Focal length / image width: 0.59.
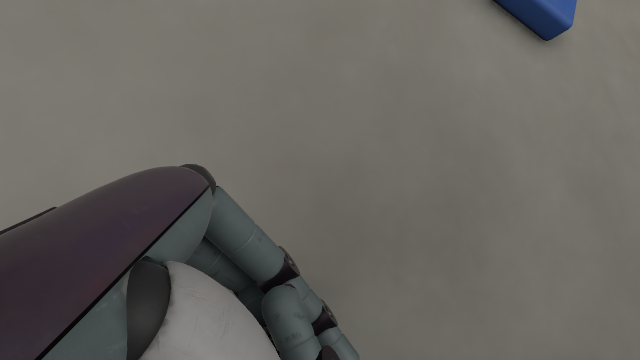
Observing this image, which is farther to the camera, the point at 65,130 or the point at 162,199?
the point at 65,130

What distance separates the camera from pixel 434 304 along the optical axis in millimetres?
350

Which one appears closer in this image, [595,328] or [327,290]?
[327,290]

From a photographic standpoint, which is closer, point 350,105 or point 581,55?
point 350,105

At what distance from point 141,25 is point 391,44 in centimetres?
23.9

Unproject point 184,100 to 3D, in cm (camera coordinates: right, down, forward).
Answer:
(-10.8, -6.3, 30.4)

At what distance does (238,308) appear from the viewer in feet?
0.287

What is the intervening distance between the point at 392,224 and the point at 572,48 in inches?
15.70

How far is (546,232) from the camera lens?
16.77 inches

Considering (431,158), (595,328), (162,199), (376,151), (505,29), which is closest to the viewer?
(162,199)

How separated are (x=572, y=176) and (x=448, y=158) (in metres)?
0.188

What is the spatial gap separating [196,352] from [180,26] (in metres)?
0.304

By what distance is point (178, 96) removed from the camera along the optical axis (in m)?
0.303

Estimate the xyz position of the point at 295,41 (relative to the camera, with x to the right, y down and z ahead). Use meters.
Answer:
(-0.023, -0.129, 0.356)

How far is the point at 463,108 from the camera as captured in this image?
0.420 m

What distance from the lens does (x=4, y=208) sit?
244 mm

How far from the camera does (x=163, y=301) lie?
0.077 m

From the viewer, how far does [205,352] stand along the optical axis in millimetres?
77

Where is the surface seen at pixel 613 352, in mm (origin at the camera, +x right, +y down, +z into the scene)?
(326, 192, 424)

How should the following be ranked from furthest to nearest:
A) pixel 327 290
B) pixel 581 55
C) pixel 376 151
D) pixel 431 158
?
pixel 581 55
pixel 431 158
pixel 376 151
pixel 327 290

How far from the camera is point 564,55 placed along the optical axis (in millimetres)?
515

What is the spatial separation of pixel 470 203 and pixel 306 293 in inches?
11.08

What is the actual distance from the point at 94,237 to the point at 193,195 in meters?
0.036
